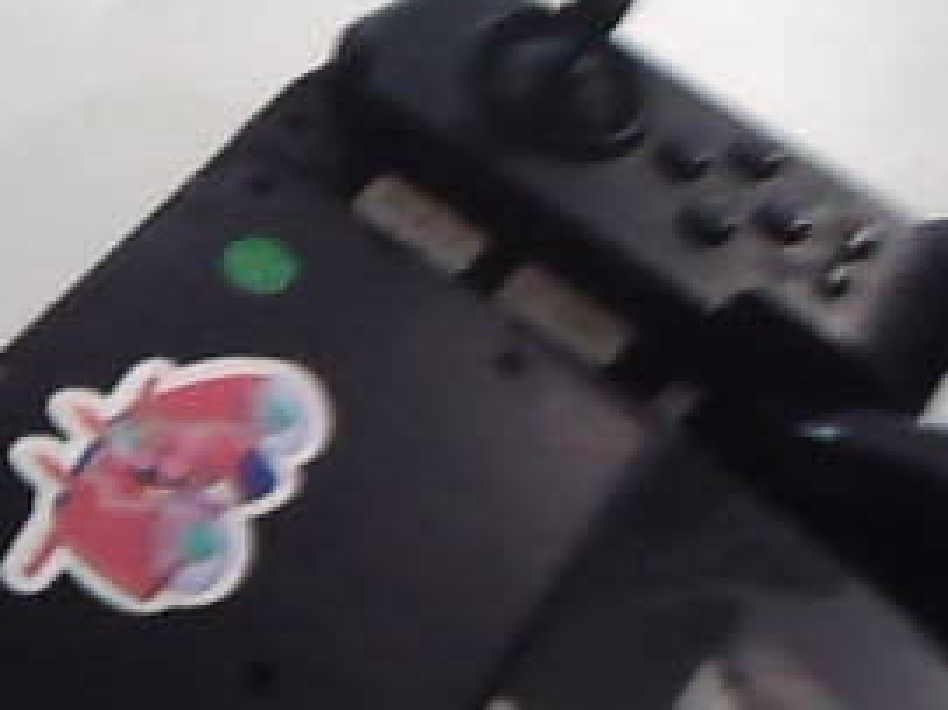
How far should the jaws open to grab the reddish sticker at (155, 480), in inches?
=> roughly 1.4 in
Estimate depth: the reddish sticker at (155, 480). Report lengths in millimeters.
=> The reddish sticker at (155, 480) sits about 203 mm away.
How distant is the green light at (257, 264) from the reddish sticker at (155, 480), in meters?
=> Close to 0.040 m.
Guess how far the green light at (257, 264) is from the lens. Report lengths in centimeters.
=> Roughly 22.5 cm.
